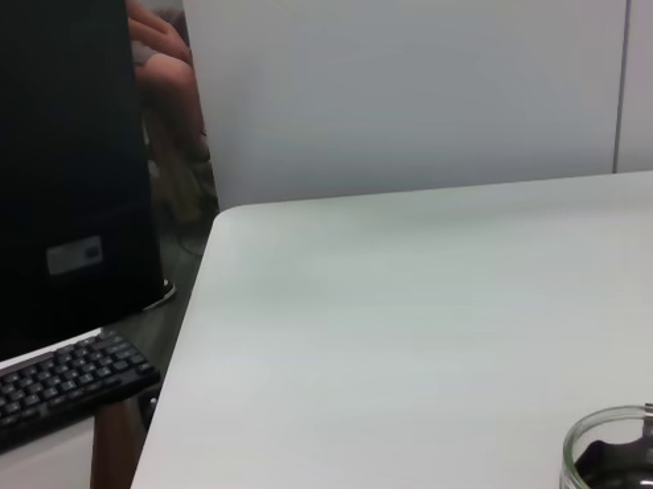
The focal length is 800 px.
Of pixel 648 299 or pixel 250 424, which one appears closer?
pixel 250 424

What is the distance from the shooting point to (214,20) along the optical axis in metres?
0.725

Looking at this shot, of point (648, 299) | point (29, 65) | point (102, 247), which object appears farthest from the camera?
point (102, 247)

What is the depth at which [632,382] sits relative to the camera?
0.460 m

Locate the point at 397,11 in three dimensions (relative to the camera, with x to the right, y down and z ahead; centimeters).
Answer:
(6.2, -20.5, 71.0)

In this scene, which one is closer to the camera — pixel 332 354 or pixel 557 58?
pixel 332 354

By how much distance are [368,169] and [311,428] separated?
37.6 centimetres

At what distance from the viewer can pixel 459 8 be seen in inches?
27.84

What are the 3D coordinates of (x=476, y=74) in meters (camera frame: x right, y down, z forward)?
(0.137, -0.155, 0.733)

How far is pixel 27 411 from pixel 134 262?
0.594 ft

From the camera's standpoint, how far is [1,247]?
0.693 metres

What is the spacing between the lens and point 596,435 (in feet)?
1.232

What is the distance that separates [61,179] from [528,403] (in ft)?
1.440

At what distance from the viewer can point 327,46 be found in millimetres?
728

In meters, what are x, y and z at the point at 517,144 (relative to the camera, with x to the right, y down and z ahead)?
(0.181, -0.095, 0.762)

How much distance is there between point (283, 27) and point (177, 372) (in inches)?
13.80

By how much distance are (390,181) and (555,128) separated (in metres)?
0.162

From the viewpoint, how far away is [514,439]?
428 millimetres

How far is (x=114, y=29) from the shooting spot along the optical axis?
2.139 feet

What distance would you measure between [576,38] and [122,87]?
1.303 ft

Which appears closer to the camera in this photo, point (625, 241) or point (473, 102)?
point (625, 241)

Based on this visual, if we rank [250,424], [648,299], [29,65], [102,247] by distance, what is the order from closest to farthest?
[250,424]
[648,299]
[29,65]
[102,247]

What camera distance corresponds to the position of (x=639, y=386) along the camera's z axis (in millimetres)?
457
